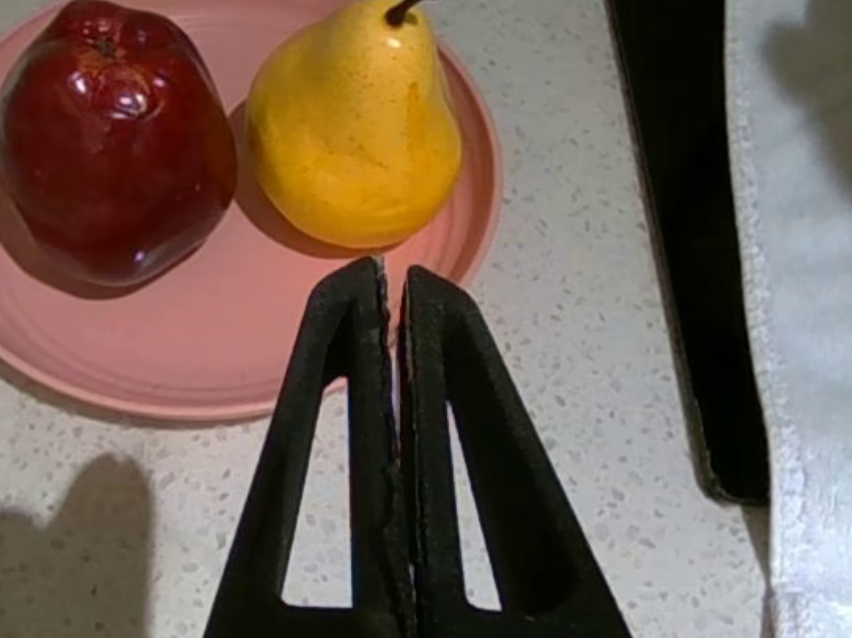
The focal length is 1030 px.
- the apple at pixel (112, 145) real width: 7.3 centimeters
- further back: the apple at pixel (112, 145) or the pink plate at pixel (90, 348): The pink plate
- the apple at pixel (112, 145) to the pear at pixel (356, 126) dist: 7.0 centimeters
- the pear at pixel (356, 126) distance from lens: 29.6 centimeters
